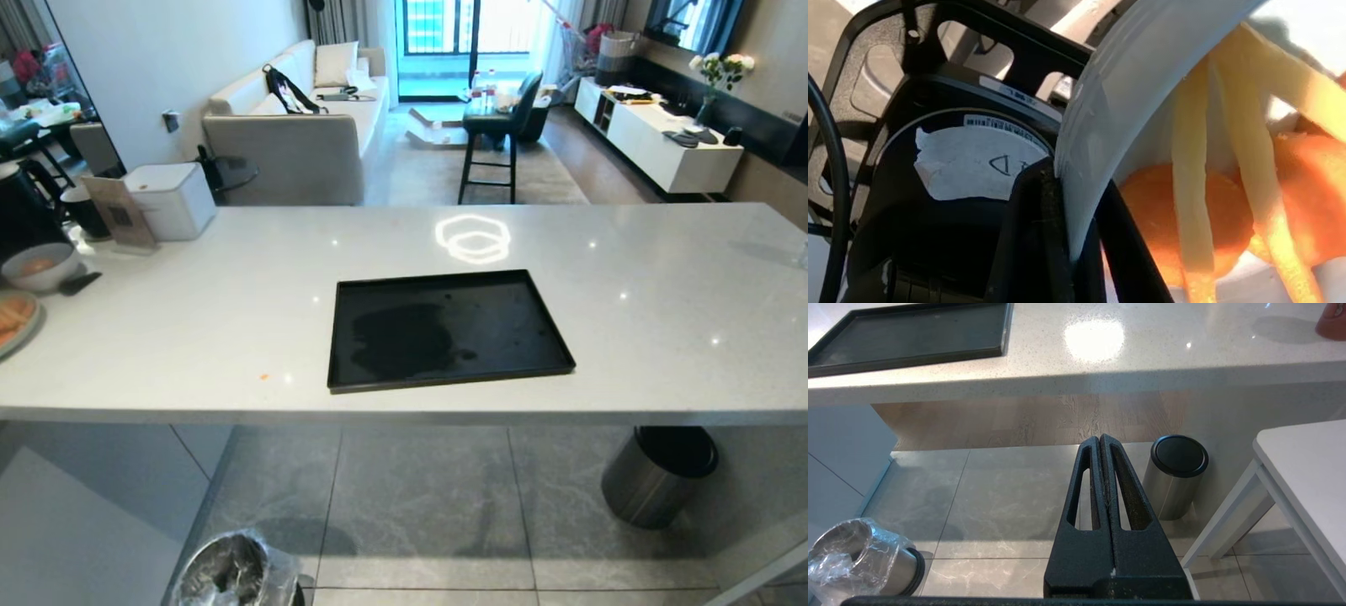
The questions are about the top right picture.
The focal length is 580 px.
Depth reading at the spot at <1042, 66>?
roughly 25.5 cm
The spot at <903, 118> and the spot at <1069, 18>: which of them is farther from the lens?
the spot at <1069, 18>
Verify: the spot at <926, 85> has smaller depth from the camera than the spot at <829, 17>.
yes
